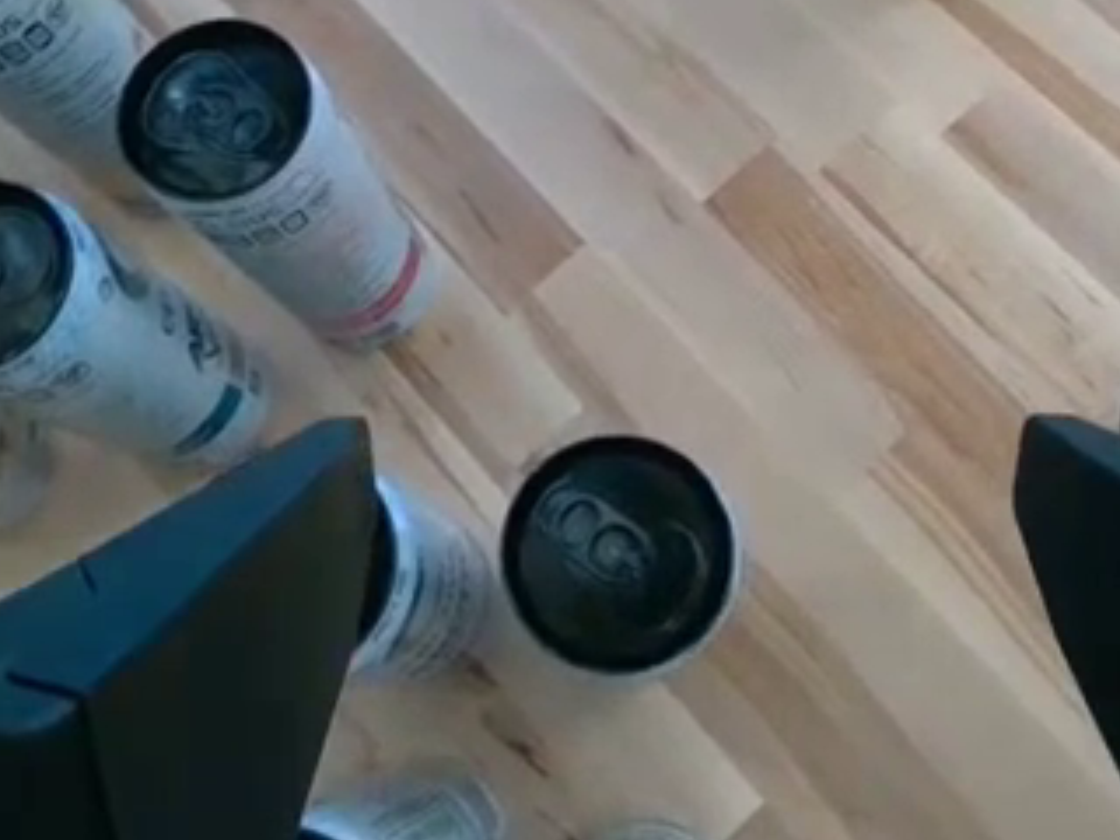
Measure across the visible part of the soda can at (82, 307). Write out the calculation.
True span ≈ 5.5 cm
Edges: (45, 419), (105, 240)
Apparent span = √((105 − 45)² + (419 − 240)²) = 189 px
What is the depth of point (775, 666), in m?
0.40
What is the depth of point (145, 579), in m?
0.07
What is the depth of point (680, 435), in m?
0.42
